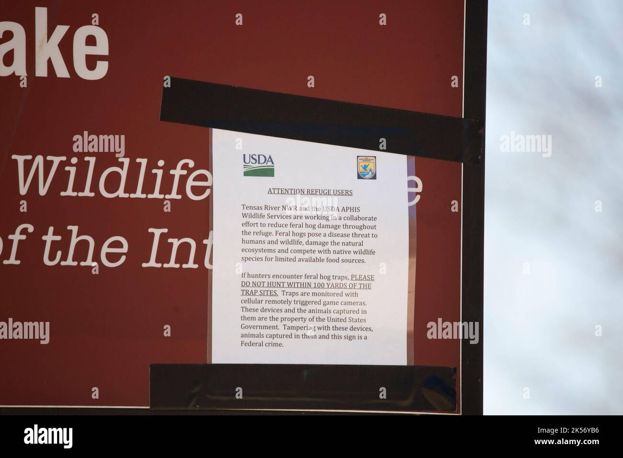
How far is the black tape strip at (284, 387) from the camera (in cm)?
152.8
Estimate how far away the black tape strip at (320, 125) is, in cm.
153.0
